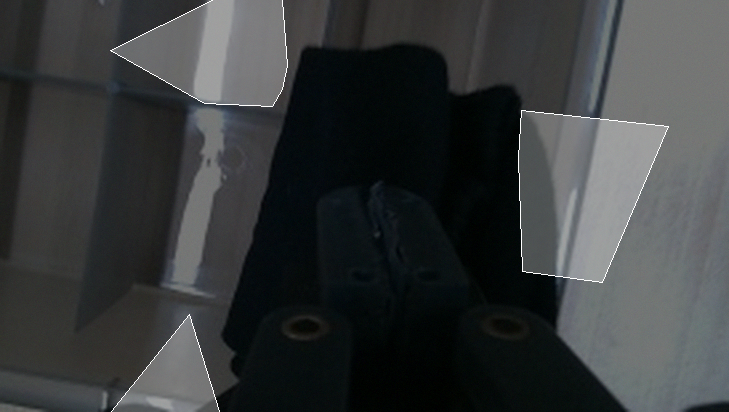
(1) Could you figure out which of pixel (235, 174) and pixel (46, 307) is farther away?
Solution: pixel (235, 174)
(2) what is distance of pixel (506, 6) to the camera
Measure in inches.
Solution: 8.0
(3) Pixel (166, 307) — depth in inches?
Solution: 8.1
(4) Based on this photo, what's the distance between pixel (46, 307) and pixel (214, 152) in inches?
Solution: 3.2
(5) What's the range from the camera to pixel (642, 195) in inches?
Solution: 9.1
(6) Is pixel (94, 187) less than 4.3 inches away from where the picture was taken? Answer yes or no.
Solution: No.
